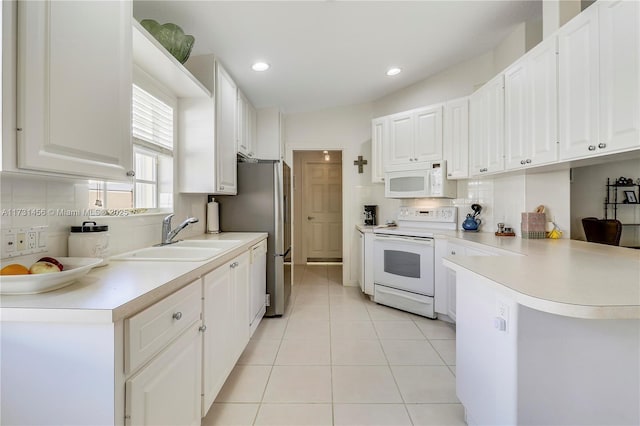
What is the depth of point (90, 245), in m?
1.386
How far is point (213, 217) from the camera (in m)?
2.908
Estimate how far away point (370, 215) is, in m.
4.168
